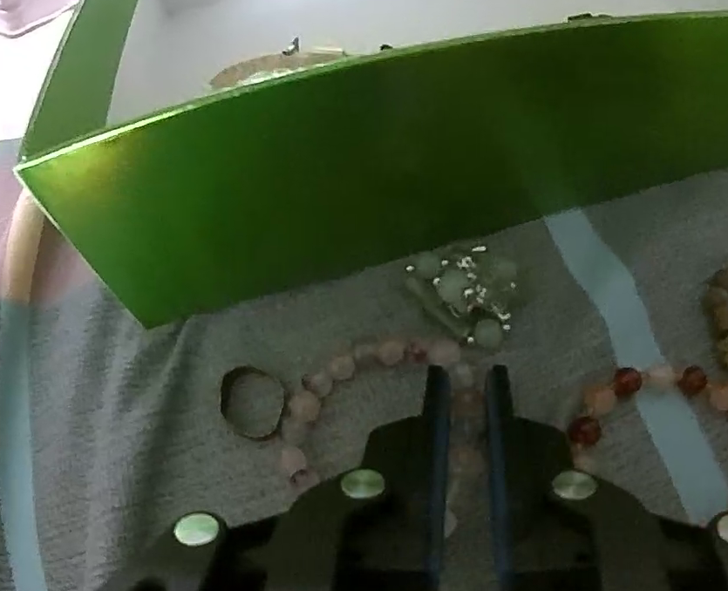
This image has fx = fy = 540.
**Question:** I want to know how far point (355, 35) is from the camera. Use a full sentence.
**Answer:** From the lens, point (355, 35) is about 22.3 centimetres away.

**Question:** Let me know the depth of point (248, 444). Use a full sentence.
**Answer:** Point (248, 444) is at a depth of 13.7 centimetres.

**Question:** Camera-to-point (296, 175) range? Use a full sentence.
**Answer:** Point (296, 175) sits 12.1 centimetres from the camera.

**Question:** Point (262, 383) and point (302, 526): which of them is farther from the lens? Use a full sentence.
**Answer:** Of point (262, 383) and point (302, 526), the one with the larger depth is point (262, 383).

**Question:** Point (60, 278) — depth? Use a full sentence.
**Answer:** The distance from the camera to point (60, 278) is 17.3 centimetres.

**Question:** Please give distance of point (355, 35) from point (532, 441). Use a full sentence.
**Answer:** A string stretched from point (355, 35) to point (532, 441) would measure 19.9 centimetres.

